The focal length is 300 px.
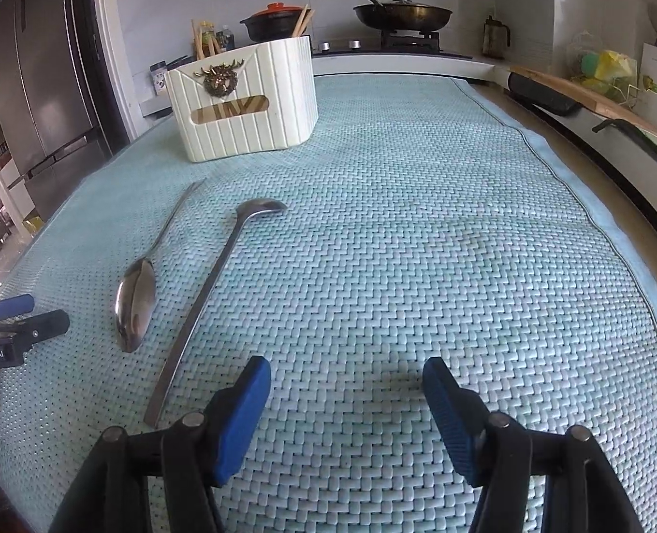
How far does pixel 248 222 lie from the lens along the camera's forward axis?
216 millimetres

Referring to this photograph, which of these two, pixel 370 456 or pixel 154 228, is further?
pixel 154 228

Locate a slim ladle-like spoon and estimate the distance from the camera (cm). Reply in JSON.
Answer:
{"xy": [203, 295], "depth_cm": 16.3}

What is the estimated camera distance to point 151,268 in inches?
6.66

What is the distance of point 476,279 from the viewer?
15.2 centimetres

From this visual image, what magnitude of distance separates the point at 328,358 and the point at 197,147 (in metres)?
0.301

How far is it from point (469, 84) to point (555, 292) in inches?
24.61

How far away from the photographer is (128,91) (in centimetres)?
63.3

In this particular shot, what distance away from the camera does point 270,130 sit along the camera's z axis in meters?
0.293

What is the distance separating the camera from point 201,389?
0.404 ft

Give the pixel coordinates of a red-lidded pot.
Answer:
(273, 19)

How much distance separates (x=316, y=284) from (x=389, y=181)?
0.121 metres

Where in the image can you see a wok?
[401,9]

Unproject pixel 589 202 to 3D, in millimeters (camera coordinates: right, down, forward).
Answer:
(246, -66, 197)

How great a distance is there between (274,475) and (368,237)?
144mm

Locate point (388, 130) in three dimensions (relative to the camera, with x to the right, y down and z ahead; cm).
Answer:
(6.7, -15.9, 31.5)

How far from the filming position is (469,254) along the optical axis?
166 millimetres

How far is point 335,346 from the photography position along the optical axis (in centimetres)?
13.5

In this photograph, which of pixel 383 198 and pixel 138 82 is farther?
pixel 138 82

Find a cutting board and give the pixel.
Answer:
(588, 96)

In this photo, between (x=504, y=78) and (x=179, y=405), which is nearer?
(x=179, y=405)

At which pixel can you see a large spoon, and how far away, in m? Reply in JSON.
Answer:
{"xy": [135, 301], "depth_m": 0.153}
